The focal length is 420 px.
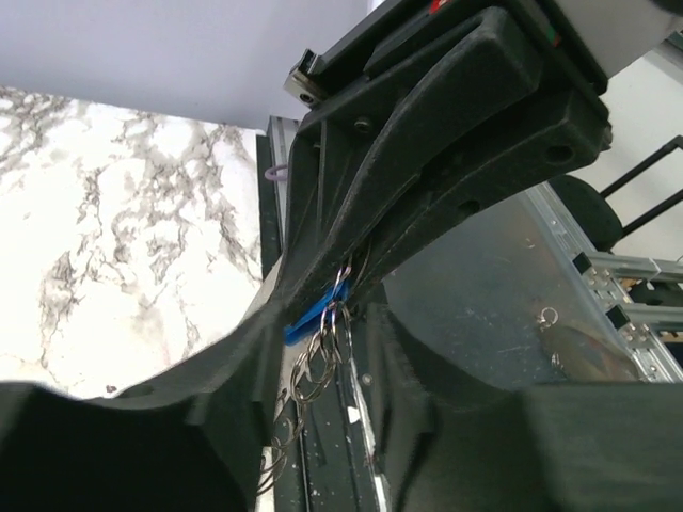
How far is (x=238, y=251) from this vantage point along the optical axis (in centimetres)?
51.6

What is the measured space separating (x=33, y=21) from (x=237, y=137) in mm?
295

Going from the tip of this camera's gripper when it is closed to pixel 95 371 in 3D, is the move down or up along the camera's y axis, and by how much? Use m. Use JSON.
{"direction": "down", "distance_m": 0.080}

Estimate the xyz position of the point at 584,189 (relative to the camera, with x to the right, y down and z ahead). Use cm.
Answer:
(78.0, -23.4, 135.2)

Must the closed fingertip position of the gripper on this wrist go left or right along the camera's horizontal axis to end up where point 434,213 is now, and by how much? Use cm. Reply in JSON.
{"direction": "right", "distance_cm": 3.7}

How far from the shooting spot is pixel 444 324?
537mm

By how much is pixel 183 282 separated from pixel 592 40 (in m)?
0.435

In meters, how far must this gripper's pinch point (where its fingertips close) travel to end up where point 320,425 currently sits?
0.294

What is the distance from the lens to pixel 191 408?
6.2cm

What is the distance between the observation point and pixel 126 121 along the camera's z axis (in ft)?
2.005

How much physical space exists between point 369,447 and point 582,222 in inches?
42.54

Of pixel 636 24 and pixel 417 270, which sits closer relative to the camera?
pixel 636 24

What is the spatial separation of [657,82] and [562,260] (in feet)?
5.533

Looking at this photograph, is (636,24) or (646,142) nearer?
(636,24)

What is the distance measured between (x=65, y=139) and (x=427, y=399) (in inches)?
25.41

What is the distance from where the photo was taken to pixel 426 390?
7.3 cm

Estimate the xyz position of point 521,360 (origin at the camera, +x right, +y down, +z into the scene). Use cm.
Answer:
(22.8, 12.8, 53.9)

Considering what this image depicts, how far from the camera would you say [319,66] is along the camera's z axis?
0.158 meters

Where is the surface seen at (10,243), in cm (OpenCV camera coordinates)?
(-34.6, -1.8, 42.8)

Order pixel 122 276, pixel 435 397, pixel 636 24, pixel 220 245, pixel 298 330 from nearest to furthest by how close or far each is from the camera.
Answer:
pixel 435 397, pixel 636 24, pixel 298 330, pixel 122 276, pixel 220 245

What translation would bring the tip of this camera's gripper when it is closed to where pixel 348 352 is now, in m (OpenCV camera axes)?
(0.010, 0.083, 0.316)

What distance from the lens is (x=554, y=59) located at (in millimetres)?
108

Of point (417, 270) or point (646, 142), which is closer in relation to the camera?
point (417, 270)

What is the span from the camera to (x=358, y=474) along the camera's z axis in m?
0.385

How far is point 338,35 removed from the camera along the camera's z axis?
2.095 feet

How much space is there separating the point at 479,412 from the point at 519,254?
708mm

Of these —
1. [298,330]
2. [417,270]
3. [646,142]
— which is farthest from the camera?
[646,142]
